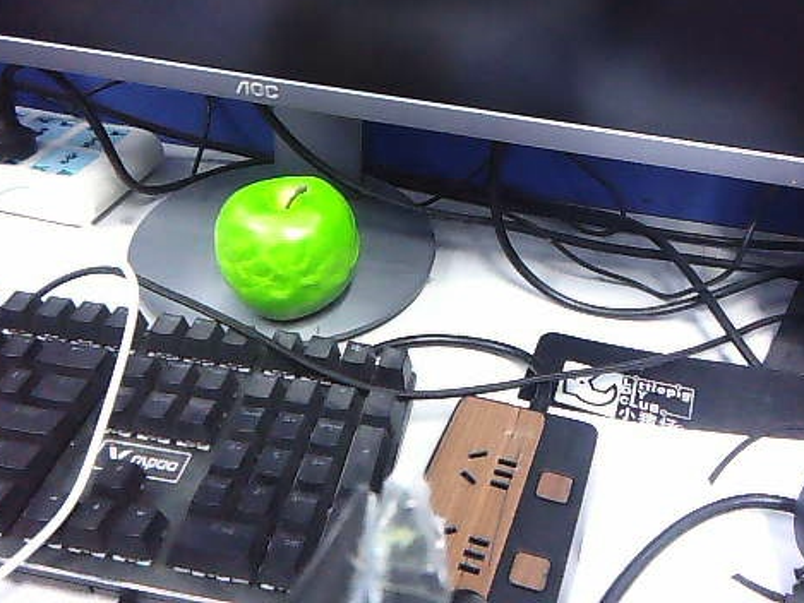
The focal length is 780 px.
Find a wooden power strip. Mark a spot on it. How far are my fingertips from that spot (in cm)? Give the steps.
Where the fingertips would meet: at (377, 492), depth ≈ 9.6 cm
Wooden power strip: at (501, 490), depth ≈ 33.9 cm
Ahead = object depth - fingertip depth = 33.9 - 9.6 = 24.3 cm
Right of the fingertips ≈ 3.1 cm
Down from the fingertips ≈ 9.4 cm
Distance = sqrt(ahead^2 + right^2 + down^2) = sqrt(24.3^2 + 3.1^2 + 9.4^2) = 26.2 cm
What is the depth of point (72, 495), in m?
0.31
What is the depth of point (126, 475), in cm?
32.9
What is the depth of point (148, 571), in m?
0.31
